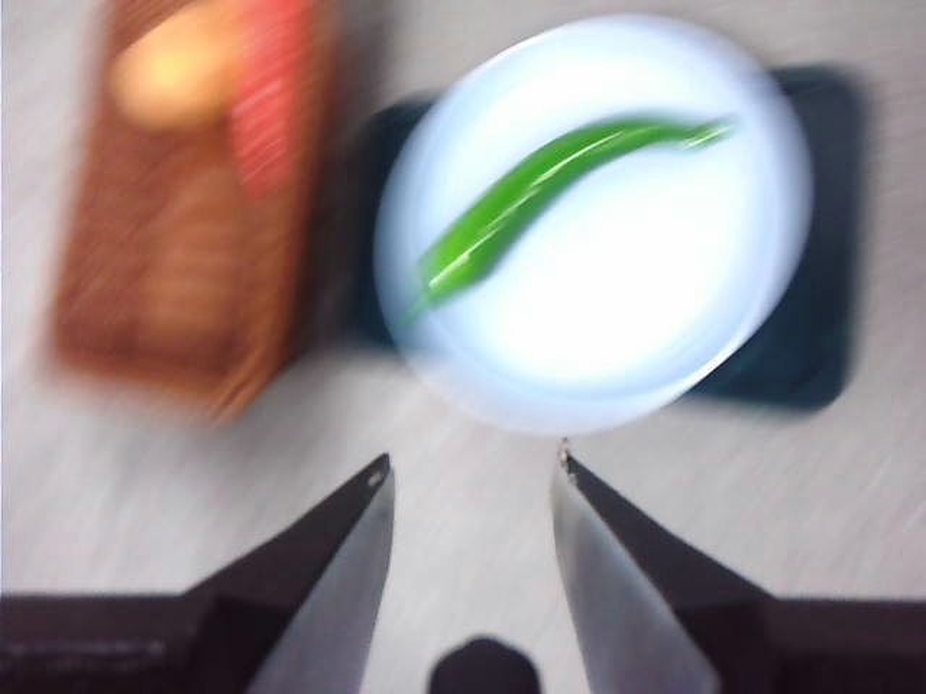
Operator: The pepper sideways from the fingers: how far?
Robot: Left: 0.006 m.
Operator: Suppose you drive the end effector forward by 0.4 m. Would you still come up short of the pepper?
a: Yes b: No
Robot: b
